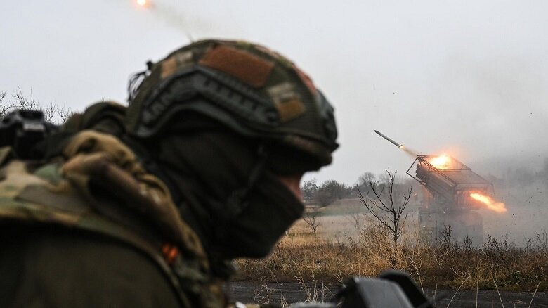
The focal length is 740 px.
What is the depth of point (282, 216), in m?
1.02
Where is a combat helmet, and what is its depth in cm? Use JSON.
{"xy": [235, 97], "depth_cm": 100.8}
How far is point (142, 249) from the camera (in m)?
0.97
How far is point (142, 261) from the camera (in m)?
0.97
